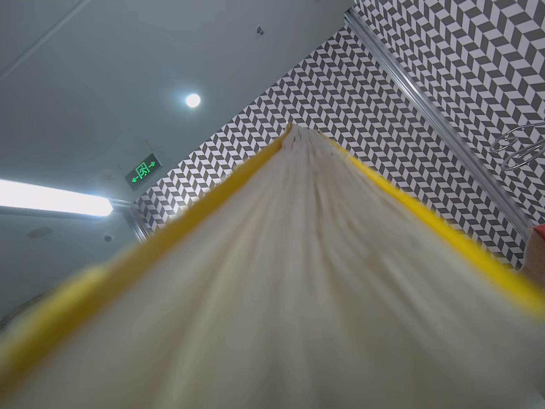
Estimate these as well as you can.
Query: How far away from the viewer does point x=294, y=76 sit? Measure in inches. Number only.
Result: 31.8
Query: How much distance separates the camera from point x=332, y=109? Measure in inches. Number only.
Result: 30.3
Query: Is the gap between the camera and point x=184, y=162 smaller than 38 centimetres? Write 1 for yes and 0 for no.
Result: 0
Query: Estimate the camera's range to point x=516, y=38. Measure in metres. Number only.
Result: 0.414
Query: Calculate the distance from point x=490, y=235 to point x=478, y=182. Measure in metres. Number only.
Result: 0.153
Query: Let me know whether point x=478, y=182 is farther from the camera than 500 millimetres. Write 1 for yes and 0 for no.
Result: 1
